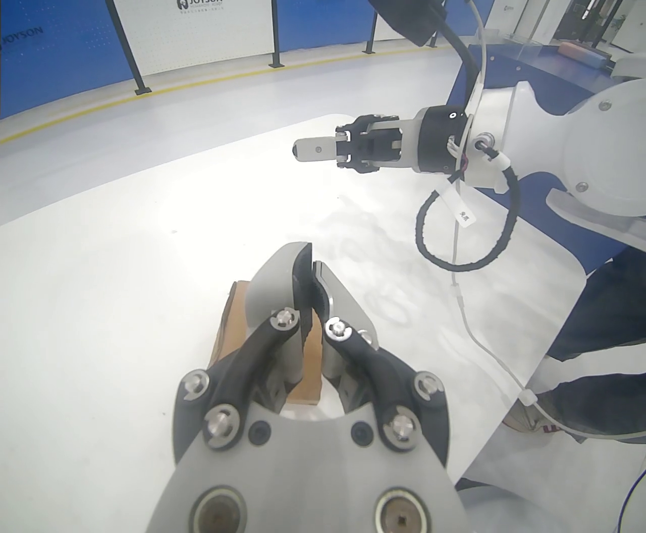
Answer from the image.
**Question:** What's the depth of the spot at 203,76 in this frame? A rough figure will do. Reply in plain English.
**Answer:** The distance between the lens and the spot at 203,76 is 241 cm.

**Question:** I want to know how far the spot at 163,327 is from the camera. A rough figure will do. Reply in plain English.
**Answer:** The z-distance from the camera to the spot at 163,327 is 26 cm.

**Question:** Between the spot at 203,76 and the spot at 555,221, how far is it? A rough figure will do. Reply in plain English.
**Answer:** Straight-line distance, the spot at 555,221 to the spot at 203,76: 318 cm.

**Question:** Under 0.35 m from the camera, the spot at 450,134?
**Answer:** Yes.

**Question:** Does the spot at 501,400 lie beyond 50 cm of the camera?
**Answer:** No.

